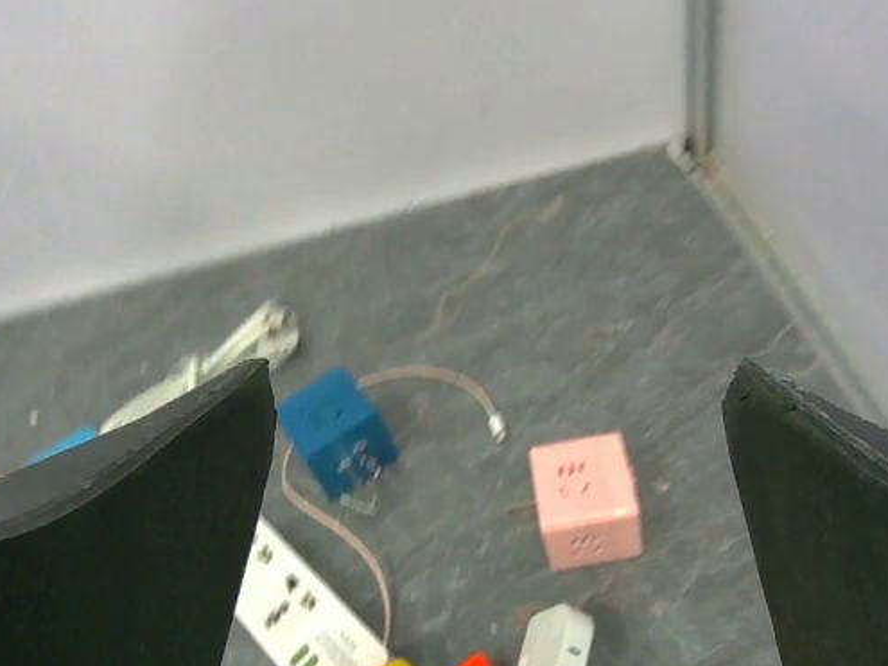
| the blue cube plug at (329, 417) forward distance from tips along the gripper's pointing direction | 0.19 m |
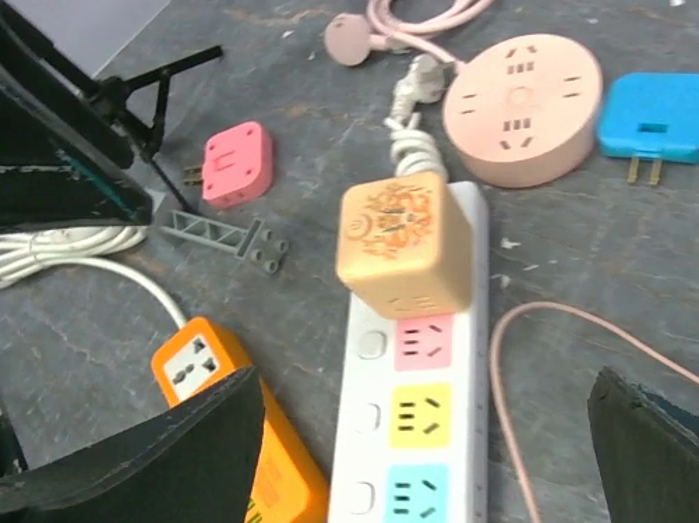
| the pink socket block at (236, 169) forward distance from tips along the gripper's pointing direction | 0.29 m |
